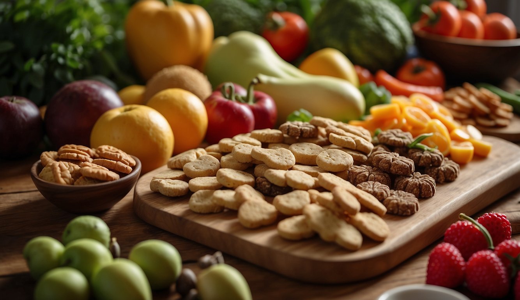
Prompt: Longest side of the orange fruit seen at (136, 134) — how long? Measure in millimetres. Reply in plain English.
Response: Lengthwise, the orange fruit seen at (136, 134) comes in at around 79 mm.

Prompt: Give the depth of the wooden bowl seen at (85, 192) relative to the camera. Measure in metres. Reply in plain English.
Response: Seen from the camera, the wooden bowl seen at (85, 192) lies at a depth of 0.632 m.

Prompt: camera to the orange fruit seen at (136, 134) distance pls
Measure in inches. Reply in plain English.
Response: The range from the camera to the orange fruit seen at (136, 134) is 28.3 in.

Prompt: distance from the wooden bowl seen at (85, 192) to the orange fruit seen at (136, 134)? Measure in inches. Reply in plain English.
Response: The segment joining the wooden bowl seen at (85, 192) and the orange fruit seen at (136, 134) has a length of 4.1 in.

